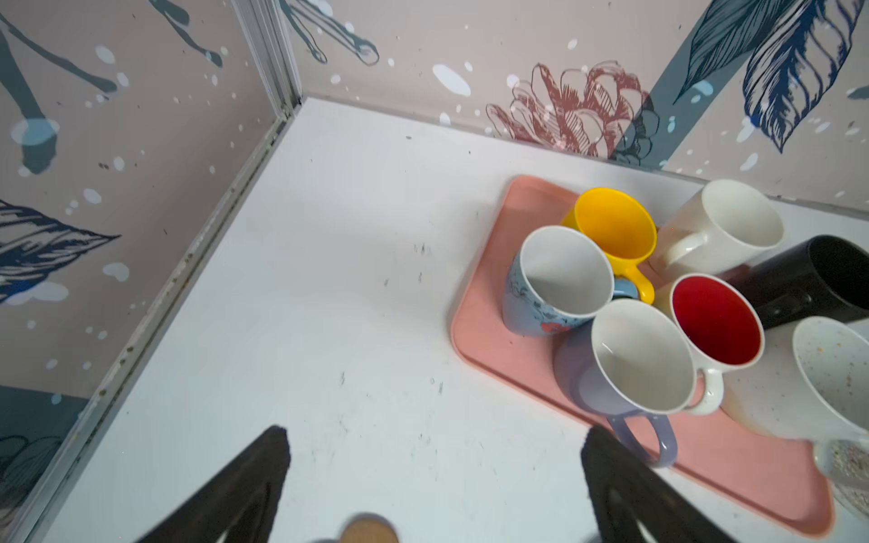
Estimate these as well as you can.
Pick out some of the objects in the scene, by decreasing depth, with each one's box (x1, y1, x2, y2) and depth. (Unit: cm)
white mug: [649, 179, 784, 281], 33.9 cm
yellow mug: [561, 188, 657, 304], 31.9 cm
blue floral mug: [502, 226, 636, 336], 30.2 cm
purple mug: [554, 299, 696, 467], 29.9 cm
white mug: [653, 274, 765, 415], 29.5 cm
pink tray: [451, 176, 835, 538], 29.3 cm

